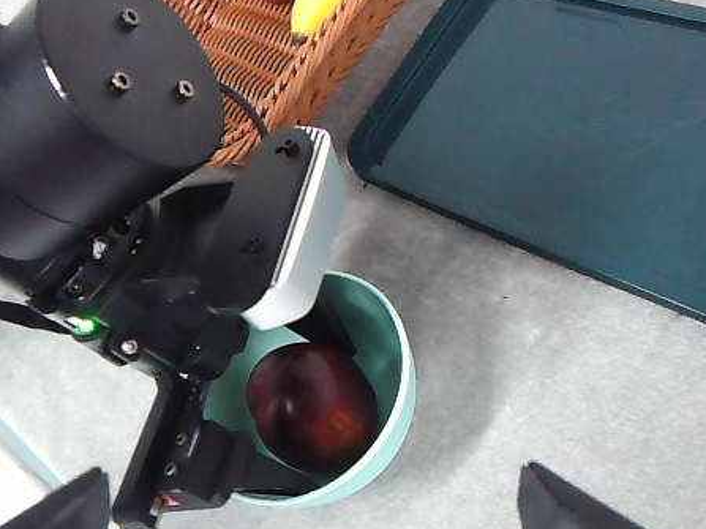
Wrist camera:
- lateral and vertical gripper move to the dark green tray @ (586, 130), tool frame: right by 14.6cm, then up by 2.7cm
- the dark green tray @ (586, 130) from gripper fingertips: 32.7cm
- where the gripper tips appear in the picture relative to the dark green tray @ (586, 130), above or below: below
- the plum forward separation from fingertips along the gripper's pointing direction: 17.5cm
